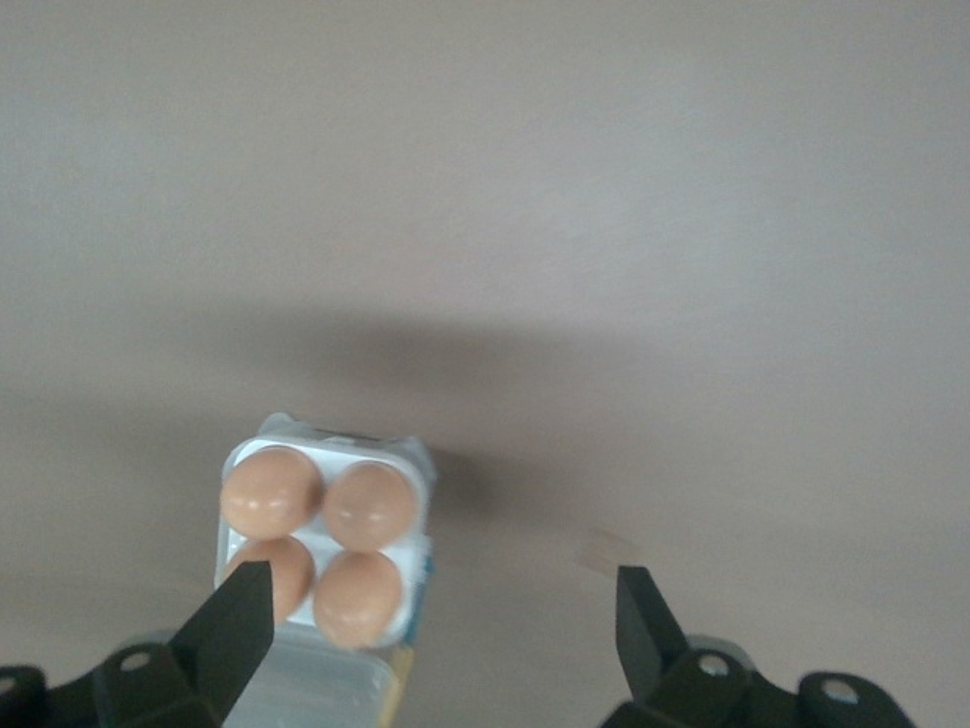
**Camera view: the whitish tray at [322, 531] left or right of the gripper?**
Left.

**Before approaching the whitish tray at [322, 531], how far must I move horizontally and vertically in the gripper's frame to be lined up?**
Left: 7.0 centimeters / down: 3.6 centimeters.

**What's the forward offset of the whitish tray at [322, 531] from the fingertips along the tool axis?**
About 12.2 centimeters.

